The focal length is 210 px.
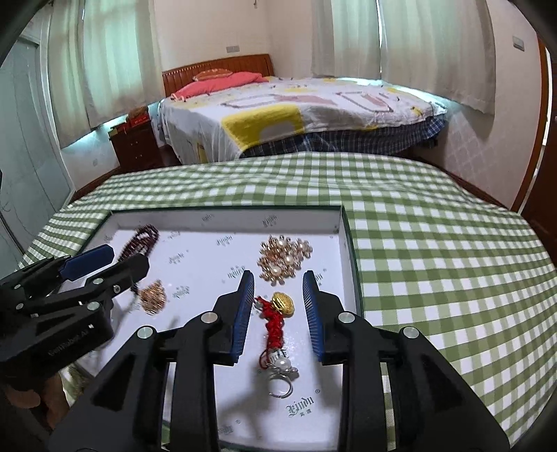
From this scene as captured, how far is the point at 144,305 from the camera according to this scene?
17.2 centimetres

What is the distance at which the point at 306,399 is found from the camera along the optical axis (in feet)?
0.362

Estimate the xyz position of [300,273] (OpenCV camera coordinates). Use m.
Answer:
(0.021, 0.046, 0.196)

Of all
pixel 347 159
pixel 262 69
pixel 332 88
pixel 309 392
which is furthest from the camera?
pixel 262 69

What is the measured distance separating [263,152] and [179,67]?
7.429 feet

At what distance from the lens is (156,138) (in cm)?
195.6

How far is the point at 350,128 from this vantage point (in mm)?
644

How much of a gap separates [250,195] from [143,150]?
2093 millimetres

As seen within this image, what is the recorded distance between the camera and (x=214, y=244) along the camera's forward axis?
0.769ft

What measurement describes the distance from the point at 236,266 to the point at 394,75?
5.605ft

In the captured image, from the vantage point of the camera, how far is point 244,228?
242 millimetres

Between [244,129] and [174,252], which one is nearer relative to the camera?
[174,252]

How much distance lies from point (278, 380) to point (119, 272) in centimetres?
13.2

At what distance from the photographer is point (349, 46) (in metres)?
1.227

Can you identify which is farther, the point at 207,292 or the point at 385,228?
the point at 385,228

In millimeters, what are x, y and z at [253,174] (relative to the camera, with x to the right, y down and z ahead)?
(-46, -91, 386)

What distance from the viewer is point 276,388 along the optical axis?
0.118 m

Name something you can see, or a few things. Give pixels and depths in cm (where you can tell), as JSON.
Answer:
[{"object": "gold bead", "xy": [283, 304], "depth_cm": 16.5}, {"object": "green checked tablecloth", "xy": [435, 243], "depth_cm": 20.4}, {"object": "pearl ring", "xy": [281, 375]}]
